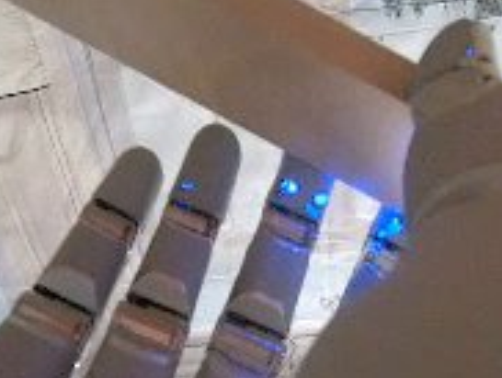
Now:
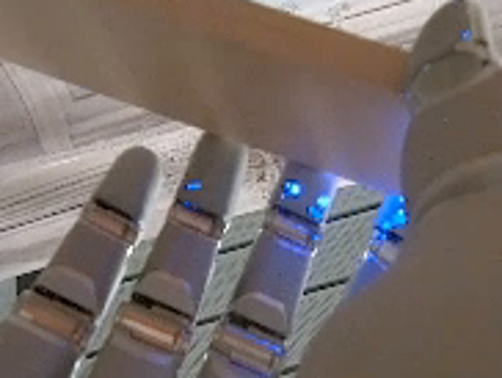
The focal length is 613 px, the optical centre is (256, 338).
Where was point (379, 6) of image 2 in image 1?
hidden
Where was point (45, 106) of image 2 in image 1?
hidden
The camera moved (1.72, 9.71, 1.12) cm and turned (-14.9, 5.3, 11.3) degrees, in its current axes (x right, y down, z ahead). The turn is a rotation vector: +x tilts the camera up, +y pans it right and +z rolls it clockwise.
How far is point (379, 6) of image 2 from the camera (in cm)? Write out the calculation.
Same point in image 1: hidden, so can't triangulate
Estimated depth ≈ 65.4 cm
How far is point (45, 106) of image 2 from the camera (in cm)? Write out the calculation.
Same point in image 1: hidden, so can't triangulate
Estimated depth ≈ 67.3 cm
